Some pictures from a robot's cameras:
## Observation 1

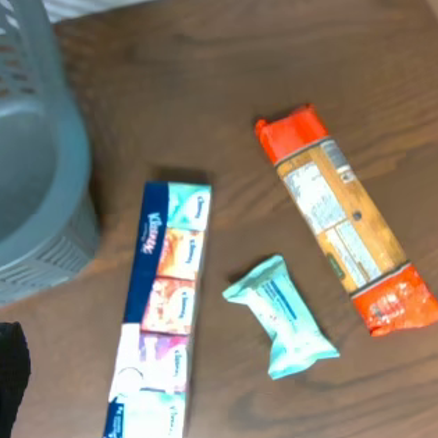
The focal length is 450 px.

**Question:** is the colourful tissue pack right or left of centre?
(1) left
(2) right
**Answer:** 1

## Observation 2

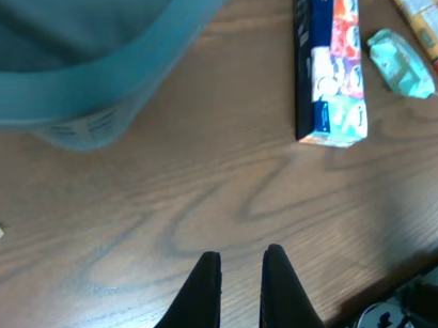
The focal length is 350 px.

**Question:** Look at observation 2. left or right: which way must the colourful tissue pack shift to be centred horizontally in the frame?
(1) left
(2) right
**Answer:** 1

